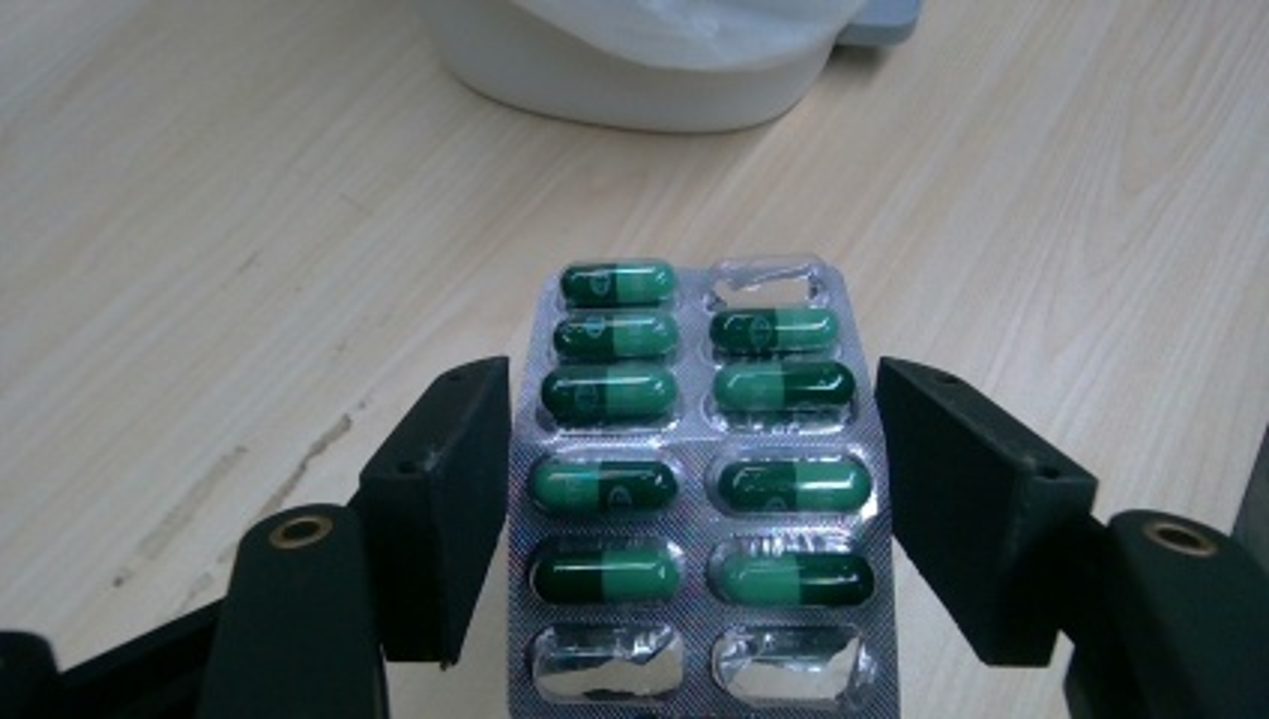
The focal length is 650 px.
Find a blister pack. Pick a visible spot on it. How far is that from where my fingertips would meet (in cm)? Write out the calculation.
Where the fingertips would meet: at (690, 403), depth ~ 11.4 cm
Blister pack: at (701, 579), depth ~ 8.2 cm
Ahead = object depth - fingertip depth = 8.2 - 11.4 = -3.2 cm
Right of the fingertips ~ -0.1 cm
Down from the fingertips ~ 2.0 cm
Distance = sqrt(ahead**2 + right**2 + down**2) = sqrt((-3.2)**2 + (-0.1)**2 + 2.0**2) = 3.8 cm
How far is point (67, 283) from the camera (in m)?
0.26
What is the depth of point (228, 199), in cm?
27.2
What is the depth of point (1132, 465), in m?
0.22
